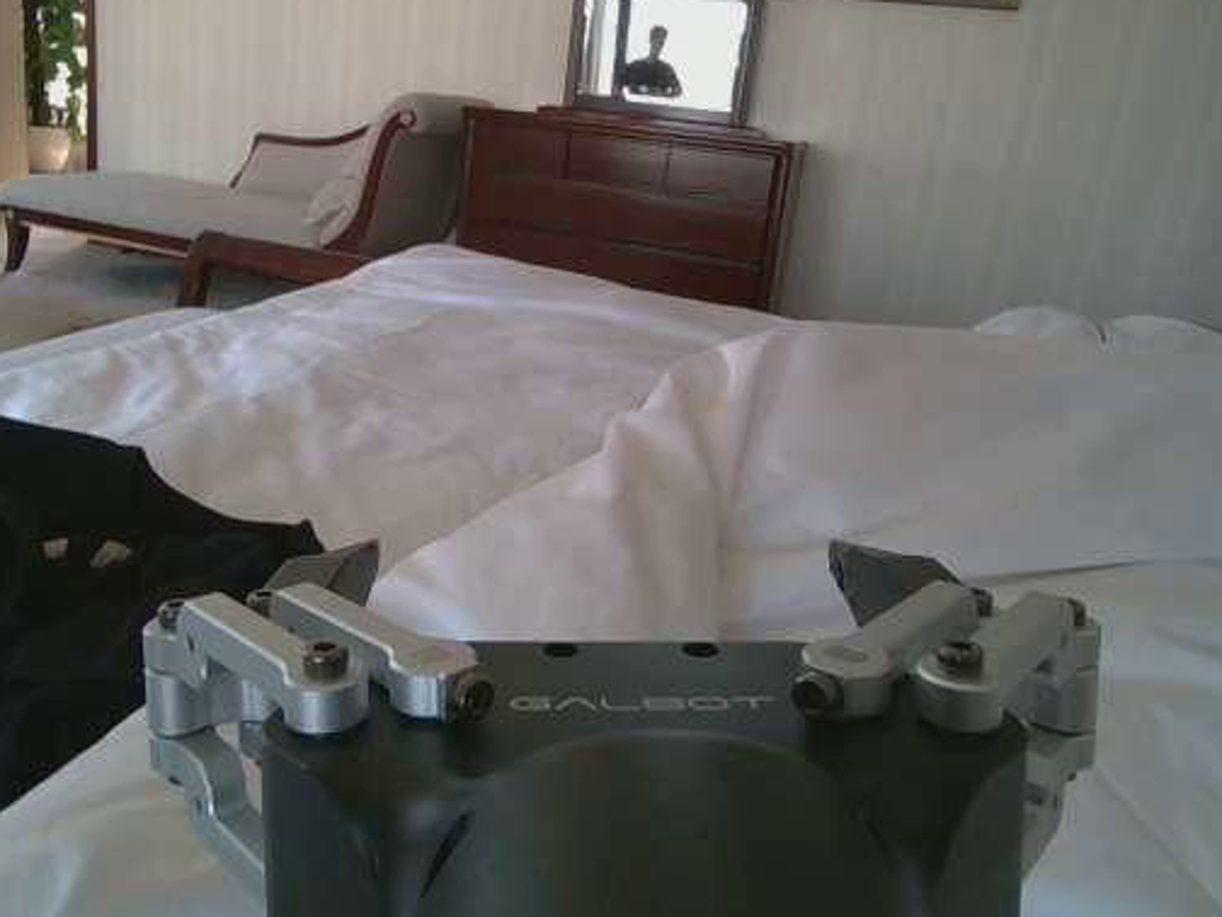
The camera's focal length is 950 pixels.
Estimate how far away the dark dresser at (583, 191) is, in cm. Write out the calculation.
Actual span ≈ 114.4 cm
Edges: (466, 173), (787, 224)
Span in pixels = √((787 − 466)² + (224 − 173)²) = 325 px
Depth = focal length × actual span ÷ span in pixels = 950 × 114.4 ÷ 325 = 334.4 cm
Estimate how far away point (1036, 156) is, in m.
3.232
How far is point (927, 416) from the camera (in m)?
0.492
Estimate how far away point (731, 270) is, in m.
3.184
